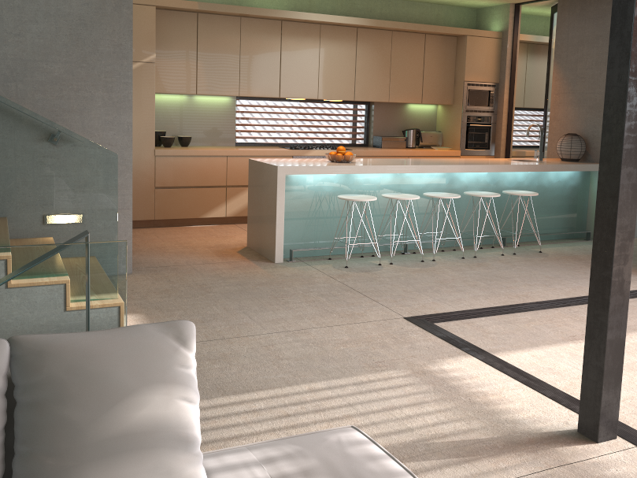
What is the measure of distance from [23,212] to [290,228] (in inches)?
112

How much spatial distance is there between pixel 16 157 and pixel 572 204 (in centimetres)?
619

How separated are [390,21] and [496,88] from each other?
1.94m

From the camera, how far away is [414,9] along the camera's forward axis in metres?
9.55

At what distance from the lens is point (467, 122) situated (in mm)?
9558

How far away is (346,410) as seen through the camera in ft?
11.3

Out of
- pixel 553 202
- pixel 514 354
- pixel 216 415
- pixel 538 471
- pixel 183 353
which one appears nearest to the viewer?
pixel 183 353

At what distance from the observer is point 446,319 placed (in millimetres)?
4938

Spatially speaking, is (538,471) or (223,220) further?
(223,220)

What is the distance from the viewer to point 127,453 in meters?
1.77

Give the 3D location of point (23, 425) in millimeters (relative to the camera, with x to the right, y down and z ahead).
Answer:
(-715, 450, 1742)

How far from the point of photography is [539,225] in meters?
7.95

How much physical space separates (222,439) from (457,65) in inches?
297

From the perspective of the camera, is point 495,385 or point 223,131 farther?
point 223,131

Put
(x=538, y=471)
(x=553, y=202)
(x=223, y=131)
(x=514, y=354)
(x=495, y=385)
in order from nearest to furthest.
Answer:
(x=538, y=471) < (x=495, y=385) < (x=514, y=354) < (x=553, y=202) < (x=223, y=131)

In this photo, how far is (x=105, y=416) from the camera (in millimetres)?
1763

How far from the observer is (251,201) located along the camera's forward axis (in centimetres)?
698

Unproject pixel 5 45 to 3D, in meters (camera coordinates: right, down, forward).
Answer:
(-2.36, -1.46, 5.19)

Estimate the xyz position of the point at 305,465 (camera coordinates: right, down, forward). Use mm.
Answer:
(-39, 674, 2142)

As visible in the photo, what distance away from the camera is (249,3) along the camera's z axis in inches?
338

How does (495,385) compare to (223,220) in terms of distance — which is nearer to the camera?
(495,385)

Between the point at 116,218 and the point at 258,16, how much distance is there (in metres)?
4.51

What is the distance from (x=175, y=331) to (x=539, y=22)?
10.1 metres
